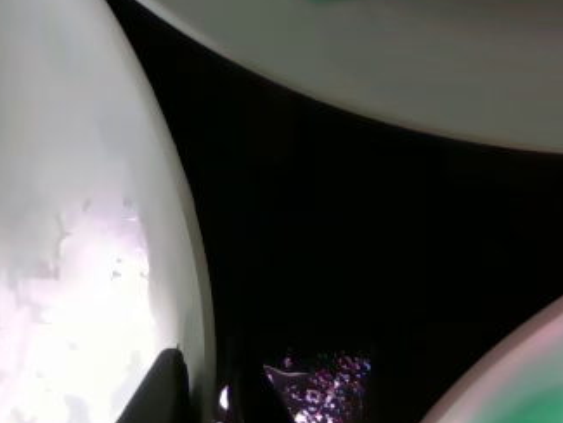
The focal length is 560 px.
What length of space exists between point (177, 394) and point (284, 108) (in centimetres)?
4.7

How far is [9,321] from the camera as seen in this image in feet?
0.338

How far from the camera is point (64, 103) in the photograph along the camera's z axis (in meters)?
0.091

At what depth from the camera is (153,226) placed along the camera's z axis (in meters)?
0.093

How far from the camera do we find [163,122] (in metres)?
0.091

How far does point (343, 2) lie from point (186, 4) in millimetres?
23

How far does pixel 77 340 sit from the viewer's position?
0.336 feet

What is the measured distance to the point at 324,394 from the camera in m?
0.104

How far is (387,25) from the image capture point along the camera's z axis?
0.272ft

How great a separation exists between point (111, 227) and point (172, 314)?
1.8 cm

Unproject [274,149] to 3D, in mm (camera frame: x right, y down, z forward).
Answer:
(-2, -10, 94)

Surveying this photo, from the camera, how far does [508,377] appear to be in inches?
3.65

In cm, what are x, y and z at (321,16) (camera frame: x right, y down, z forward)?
(0.6, -2.9, 8.4)

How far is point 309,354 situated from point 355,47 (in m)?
0.053

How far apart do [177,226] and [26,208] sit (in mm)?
29

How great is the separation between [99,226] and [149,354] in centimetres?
2.5

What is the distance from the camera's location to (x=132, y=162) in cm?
9.1

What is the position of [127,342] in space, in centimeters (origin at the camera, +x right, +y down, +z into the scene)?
(-2.8, 2.4, 10.1)
